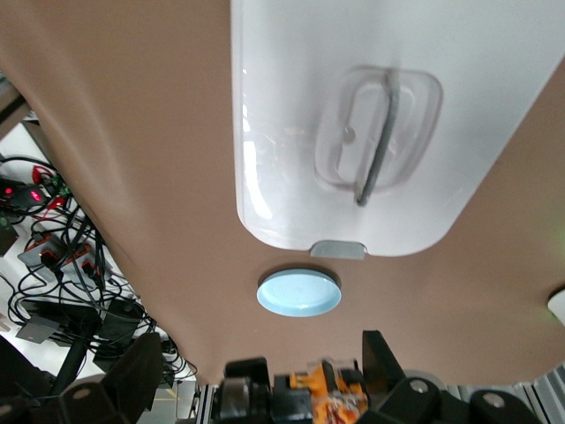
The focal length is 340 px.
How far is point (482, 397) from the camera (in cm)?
9.7
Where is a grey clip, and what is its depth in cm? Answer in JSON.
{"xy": [339, 251], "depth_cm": 40.3}
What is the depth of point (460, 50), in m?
0.238
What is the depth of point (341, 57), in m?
0.245
